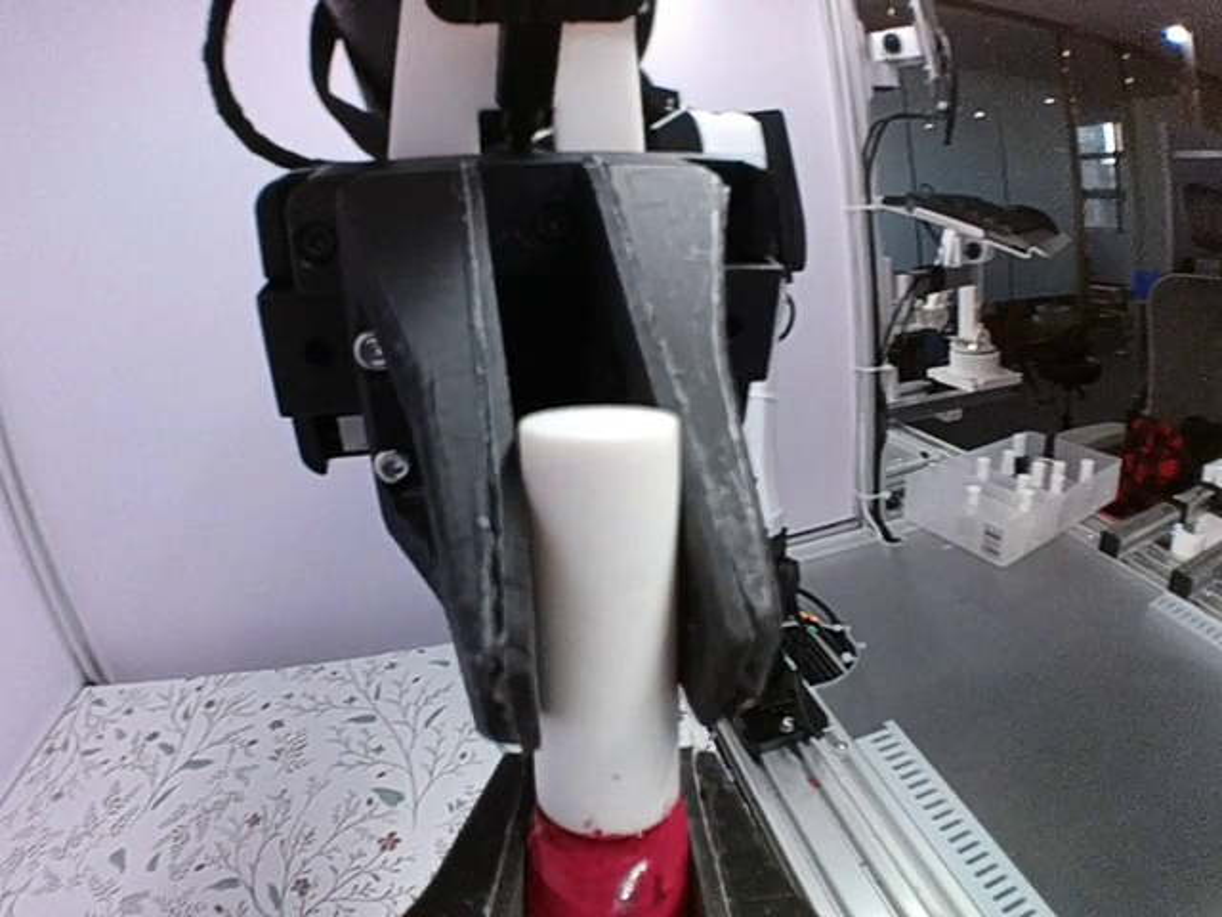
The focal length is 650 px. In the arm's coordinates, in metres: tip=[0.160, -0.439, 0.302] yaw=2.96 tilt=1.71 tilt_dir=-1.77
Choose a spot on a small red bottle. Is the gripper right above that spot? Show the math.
Small red bottle: pixel (610, 874)
Going straight down, the gripper lands at: (606, 779)
Offset right in the picture ≈ 0.002 m
Offset up in the picture ≈ -0.030 m
Picture right, in the arm's axes = (cos(yaw), sin(yaw)) = (cos(2.96), sin(2.96)) = (-0.984, 0.181)
Picture up, in the arm's axes = (-sin(yaw), cos(yaw)) = (-0.181, -0.984)
Move = offset right * picture right + offset up * picture up = 0.002 * (-0.984, 0.181) + (-0.030) * (-0.181, -0.984) = (0.003, 0.030) m
New position = tip + move = (0.160, -0.439) + (0.003, 0.030) = (0.163, -0.409) m
Distance to move = sqrt(0.003^2 + 0.030^2) = 0.030 m
Lined up (within 0.02 m)? 0.030 >= 0.02, so no
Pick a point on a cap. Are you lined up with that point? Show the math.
Cap: pixel (602, 612)
Going straight down, the gripper lands at: (606, 779)
Offset right in the picture ≈ 0.006 m
Offset up in the picture ≈ -0.023 m, after correcting for the viewing angle (in raw pixels, the point is above the landing spot)
Picture right, in the arm's axes = (cos(yaw), sin(yaw)) = (cos(2.96), sin(2.96)) = (-0.984, 0.181)
Picture up, in the arm's axes = (-sin(yaw), cos(yaw)) = (-0.181, -0.984)
Move = offset right * picture right + offset up * picture up = 0.006 * (-0.984, 0.181) + (-0.023) * (-0.181, -0.984) = (-0.002, 0.024) m
New position = tip + move = (0.160, -0.439) + (-0.002, 0.024) = (0.158, -0.415) m
Distance to move = sqrt((-0.002)^2 + 0.024^2) = 0.024 m
Lined up (within 0.02 m)? 0.024 >= 0.02, so no
